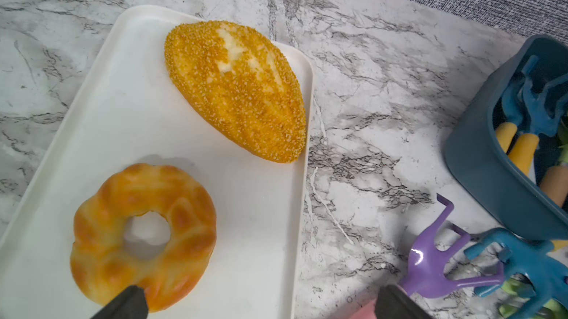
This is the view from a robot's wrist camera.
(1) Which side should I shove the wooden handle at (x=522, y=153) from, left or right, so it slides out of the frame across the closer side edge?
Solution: Left.
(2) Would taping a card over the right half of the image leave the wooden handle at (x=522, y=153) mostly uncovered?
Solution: No.
